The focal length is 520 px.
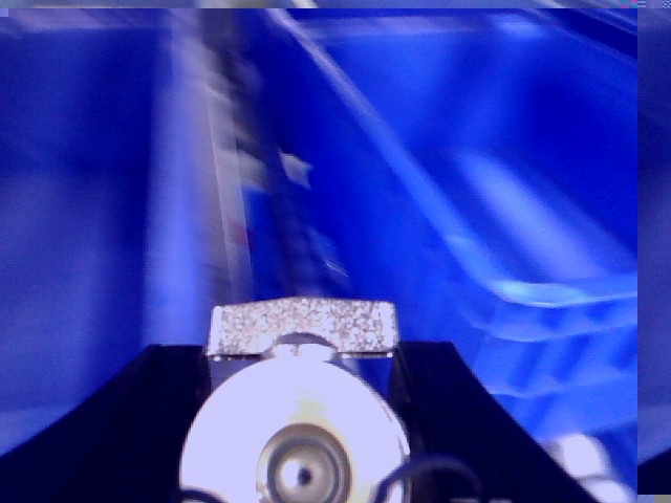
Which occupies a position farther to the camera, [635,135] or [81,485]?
[635,135]

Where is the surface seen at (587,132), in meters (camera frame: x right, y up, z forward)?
(0.302, 0.110, 0.598)

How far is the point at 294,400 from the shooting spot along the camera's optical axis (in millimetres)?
95

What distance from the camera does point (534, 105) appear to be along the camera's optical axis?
0.658 meters

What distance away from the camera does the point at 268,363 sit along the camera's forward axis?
0.320 feet

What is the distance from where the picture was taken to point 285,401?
9.5cm

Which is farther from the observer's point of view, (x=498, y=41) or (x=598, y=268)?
(x=498, y=41)

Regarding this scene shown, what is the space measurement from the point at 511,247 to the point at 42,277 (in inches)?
17.75

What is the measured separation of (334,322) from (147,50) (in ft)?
1.661

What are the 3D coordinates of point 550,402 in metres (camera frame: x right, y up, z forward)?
(0.135, -0.104, 0.310)

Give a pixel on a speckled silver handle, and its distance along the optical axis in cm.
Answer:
[303, 324], 11.6 cm

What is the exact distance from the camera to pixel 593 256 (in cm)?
54.3

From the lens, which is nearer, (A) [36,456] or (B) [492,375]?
(A) [36,456]

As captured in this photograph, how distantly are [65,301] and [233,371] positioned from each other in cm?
37.7

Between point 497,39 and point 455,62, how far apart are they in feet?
0.190

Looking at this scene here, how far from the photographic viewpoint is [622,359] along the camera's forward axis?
0.308 meters

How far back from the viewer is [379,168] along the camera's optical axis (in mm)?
363

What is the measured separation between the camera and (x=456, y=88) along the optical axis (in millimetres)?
651
